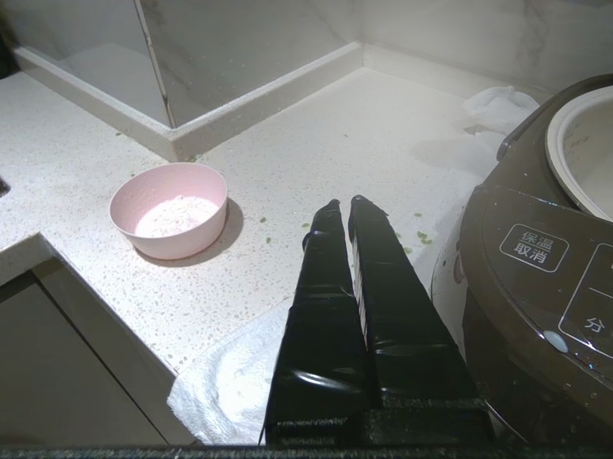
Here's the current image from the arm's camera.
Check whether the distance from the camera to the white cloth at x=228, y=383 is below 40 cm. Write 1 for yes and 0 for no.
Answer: 1
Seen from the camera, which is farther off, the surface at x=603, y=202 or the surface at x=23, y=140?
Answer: surface at x=23, y=140
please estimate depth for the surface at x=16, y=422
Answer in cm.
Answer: 57.7
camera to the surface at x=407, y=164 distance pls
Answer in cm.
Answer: 53.2
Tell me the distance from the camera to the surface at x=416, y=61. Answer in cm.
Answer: 69.3
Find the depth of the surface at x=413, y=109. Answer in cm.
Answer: 63.7
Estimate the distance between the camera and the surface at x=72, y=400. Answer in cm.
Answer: 63.3
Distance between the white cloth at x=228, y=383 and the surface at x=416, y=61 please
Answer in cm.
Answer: 60.2
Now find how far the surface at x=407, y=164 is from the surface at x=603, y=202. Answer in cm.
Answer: 23.2
